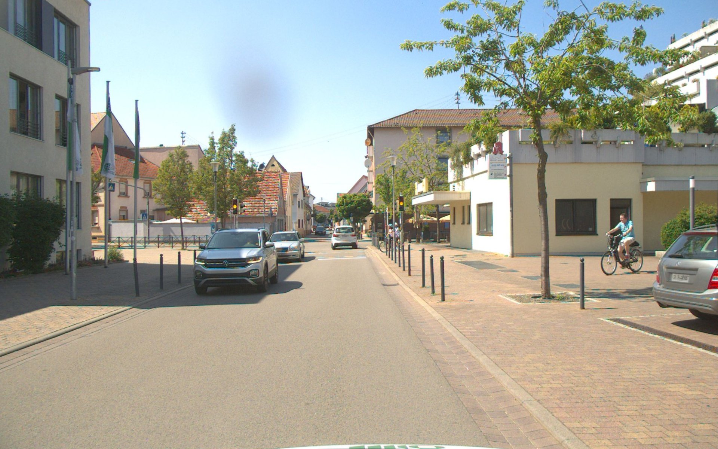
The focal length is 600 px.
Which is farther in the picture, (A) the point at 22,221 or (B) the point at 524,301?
(A) the point at 22,221

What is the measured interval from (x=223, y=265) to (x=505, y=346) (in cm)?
860

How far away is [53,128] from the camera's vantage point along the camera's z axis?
2387cm

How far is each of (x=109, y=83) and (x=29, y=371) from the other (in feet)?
63.3

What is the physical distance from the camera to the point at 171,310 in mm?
12094

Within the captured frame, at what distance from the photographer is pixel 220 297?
14334mm

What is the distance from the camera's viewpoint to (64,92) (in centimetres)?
2484

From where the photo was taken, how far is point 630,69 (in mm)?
13385

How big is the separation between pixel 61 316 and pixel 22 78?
44.9ft

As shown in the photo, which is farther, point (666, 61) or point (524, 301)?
point (524, 301)

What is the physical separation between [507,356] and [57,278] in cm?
1641

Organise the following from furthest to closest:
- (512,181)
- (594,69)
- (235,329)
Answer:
(512,181)
(594,69)
(235,329)

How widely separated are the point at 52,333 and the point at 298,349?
14.1 feet

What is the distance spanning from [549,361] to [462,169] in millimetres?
28329

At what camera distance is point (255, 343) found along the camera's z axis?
806 centimetres

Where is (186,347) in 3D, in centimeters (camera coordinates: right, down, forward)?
(-237, 159, 799)

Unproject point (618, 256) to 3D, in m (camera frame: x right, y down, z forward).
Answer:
(7.25, 0.96, 17.24)

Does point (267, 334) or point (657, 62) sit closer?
point (267, 334)

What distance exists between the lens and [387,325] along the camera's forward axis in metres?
9.96

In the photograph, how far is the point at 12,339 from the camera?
8.81m

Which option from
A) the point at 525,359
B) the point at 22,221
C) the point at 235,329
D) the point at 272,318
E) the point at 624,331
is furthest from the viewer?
the point at 22,221

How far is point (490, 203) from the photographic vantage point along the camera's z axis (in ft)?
97.9

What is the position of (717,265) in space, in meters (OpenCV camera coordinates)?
(4.73, 0.57, 8.09)
